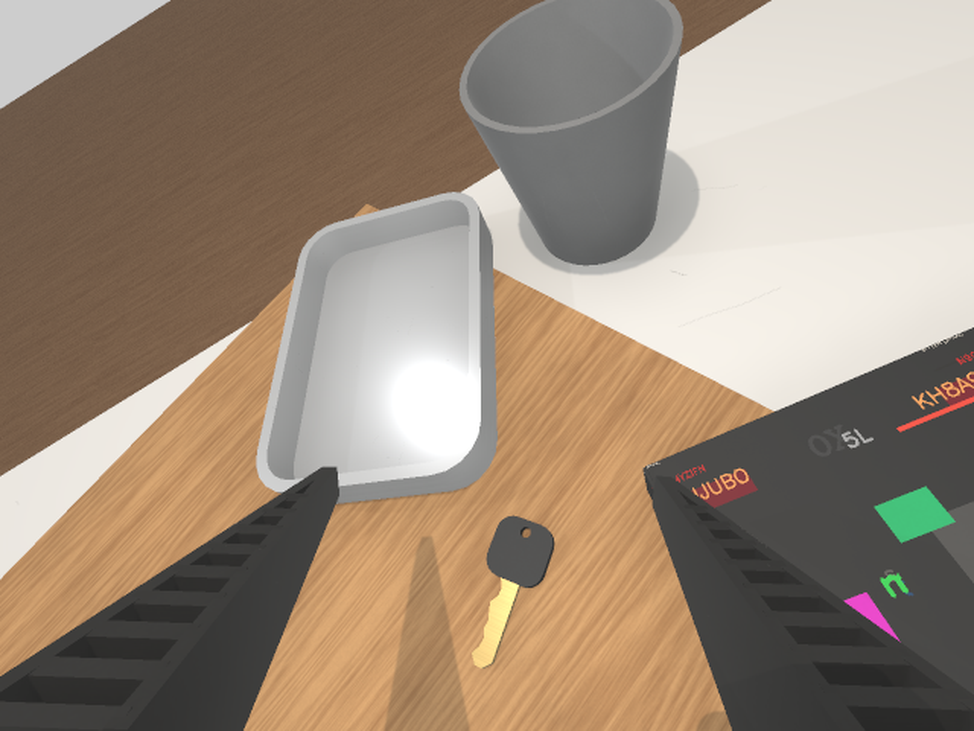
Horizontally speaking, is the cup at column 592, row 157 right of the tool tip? Yes.
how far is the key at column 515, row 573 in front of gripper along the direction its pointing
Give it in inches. 1.0 in.
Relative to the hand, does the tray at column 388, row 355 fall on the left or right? Left.
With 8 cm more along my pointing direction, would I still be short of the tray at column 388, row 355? Yes.
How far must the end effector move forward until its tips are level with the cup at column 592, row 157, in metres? 0.070 m.
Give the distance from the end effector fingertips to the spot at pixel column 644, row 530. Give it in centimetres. 7.0 cm.
